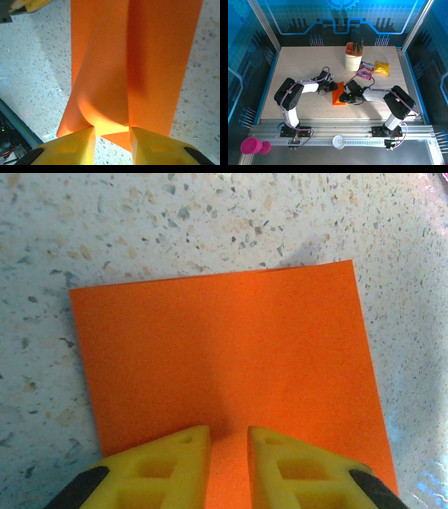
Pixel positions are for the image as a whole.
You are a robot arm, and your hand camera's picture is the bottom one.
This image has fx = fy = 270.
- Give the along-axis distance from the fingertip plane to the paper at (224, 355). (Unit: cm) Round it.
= 1
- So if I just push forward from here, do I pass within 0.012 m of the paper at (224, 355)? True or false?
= false
